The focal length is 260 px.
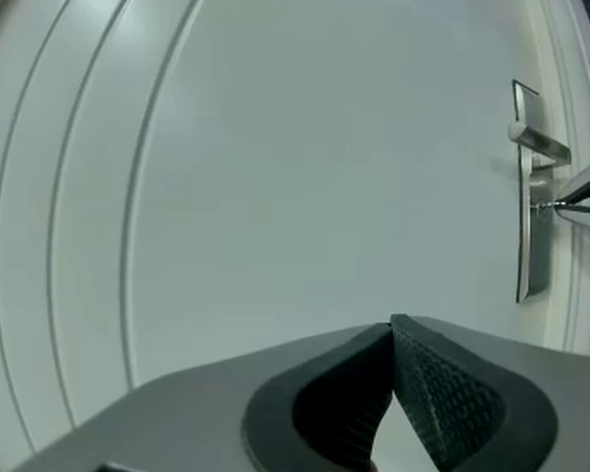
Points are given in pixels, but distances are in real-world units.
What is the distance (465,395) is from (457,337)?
26mm

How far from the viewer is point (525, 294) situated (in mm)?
254

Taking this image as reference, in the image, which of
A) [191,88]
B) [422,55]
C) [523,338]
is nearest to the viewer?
[191,88]

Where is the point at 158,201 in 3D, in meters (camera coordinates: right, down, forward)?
(-0.110, -0.024, 0.211)

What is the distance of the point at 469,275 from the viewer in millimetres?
244

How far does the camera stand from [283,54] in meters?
0.215

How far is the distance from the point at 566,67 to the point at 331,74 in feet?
1.431

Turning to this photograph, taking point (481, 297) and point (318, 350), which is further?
point (481, 297)

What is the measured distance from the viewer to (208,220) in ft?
0.708

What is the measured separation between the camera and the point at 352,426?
85 millimetres

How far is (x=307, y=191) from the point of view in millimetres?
223

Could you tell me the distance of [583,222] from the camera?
0.584 feet

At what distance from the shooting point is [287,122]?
219 mm

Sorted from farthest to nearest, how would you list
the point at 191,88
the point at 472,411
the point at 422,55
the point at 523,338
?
the point at 523,338, the point at 422,55, the point at 191,88, the point at 472,411

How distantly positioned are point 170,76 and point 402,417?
394 millimetres

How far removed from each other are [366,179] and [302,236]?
0.255 ft

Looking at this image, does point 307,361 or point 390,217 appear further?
point 390,217

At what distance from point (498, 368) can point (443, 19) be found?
1.290 feet

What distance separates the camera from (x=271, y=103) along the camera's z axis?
217 mm

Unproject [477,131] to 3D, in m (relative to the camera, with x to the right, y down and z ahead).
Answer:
(0.215, -0.126, 0.241)

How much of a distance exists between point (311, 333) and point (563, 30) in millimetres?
657

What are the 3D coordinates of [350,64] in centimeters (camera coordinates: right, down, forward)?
(4.6, -17.2, 22.2)

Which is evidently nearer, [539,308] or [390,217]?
[390,217]
